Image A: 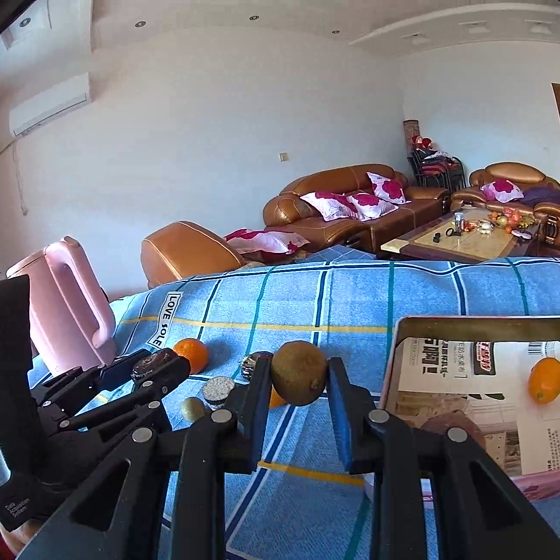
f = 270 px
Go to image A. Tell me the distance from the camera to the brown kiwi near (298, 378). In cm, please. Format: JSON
{"answer_cm": 10.7}
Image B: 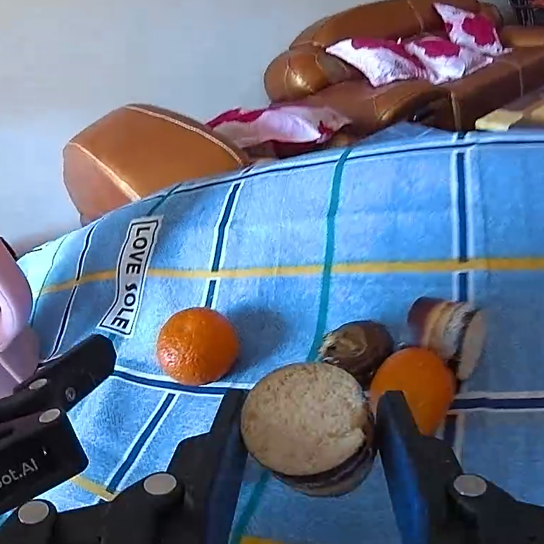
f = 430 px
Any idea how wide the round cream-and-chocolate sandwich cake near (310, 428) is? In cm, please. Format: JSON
{"answer_cm": 3.3}
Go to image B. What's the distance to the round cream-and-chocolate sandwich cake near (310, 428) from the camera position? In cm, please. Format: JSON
{"answer_cm": 10.1}
